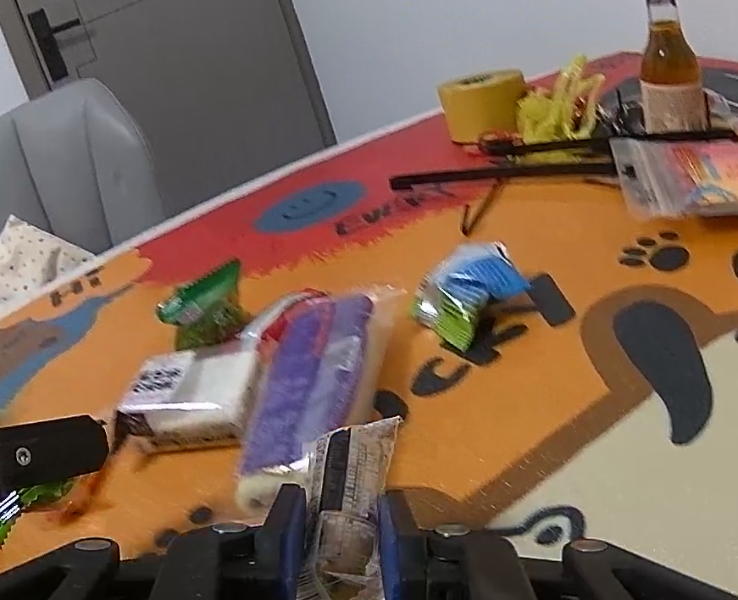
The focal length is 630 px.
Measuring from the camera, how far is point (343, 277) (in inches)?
15.51

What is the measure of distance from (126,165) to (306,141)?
1.196 m

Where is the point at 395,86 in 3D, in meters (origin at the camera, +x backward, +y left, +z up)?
(-1.573, -0.070, 0.551)

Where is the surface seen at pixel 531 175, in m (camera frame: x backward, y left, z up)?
(-0.438, -0.116, 0.090)

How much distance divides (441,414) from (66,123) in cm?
99.8

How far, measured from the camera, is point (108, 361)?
1.272 feet

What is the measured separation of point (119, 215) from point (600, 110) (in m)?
0.824

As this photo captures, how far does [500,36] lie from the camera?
3.586 ft

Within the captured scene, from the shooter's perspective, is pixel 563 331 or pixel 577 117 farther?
pixel 577 117

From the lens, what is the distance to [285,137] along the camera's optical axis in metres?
2.082

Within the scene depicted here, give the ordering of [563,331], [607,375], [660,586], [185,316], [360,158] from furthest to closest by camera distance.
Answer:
[360,158] → [185,316] → [563,331] → [607,375] → [660,586]

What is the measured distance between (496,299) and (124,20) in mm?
1819

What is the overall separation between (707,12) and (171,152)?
1643 millimetres

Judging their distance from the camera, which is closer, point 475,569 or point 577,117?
point 475,569

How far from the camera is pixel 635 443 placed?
8.64 inches

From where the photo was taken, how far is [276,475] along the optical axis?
0.738 feet

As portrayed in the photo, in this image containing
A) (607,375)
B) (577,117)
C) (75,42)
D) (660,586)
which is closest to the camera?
(660,586)

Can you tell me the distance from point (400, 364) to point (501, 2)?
959 millimetres

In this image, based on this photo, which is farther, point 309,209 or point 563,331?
point 309,209

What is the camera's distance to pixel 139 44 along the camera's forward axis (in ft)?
5.758

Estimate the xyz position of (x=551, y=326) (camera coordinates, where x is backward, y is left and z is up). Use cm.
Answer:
(-29.5, -8.7, -1.2)

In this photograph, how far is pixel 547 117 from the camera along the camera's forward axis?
18.54 inches

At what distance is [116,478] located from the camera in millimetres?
282
